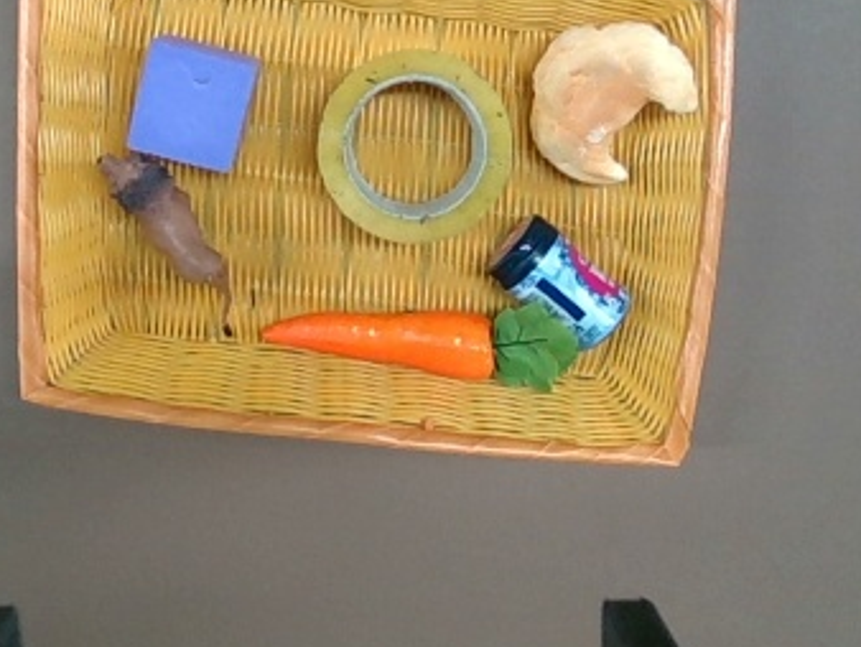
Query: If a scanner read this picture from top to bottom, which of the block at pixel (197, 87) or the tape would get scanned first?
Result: The block
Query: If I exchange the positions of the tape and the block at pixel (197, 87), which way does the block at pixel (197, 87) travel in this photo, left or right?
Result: Right
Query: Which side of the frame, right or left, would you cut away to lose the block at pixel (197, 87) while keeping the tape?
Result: Left
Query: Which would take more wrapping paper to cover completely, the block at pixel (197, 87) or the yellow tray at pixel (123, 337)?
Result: The yellow tray
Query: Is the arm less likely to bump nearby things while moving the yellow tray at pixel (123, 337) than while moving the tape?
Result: No
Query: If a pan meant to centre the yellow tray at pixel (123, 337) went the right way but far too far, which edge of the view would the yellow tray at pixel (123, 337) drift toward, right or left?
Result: Right
